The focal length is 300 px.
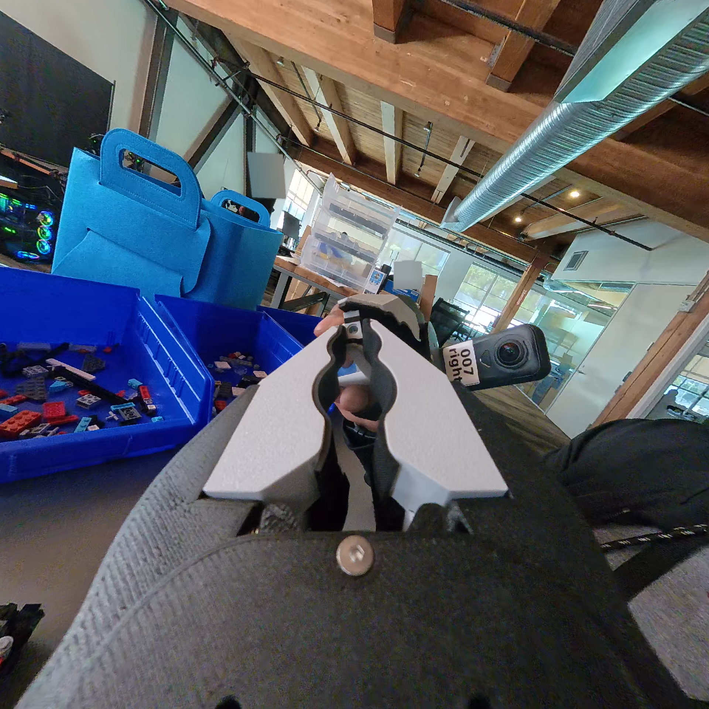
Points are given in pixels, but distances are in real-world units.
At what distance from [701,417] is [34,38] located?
303.05 inches

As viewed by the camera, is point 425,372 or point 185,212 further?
point 185,212

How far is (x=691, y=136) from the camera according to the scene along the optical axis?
287.4cm

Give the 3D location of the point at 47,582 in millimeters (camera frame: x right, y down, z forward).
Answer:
(-219, 163, 212)

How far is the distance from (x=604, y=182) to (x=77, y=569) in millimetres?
4434

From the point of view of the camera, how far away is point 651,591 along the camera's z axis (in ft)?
0.63

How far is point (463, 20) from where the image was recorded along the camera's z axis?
2797mm

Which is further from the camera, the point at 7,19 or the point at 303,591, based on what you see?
the point at 7,19

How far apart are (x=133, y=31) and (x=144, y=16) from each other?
263mm

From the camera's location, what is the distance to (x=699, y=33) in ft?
4.03

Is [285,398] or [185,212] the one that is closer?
[285,398]

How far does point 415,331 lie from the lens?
0.697ft

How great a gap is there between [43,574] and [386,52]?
170.19 inches

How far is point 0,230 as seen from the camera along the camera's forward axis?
7.907 feet

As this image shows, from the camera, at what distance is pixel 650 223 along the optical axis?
4520 millimetres

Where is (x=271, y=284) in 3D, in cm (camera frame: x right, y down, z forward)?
(-138.3, -115.6, 493.9)

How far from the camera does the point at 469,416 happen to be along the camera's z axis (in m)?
0.08
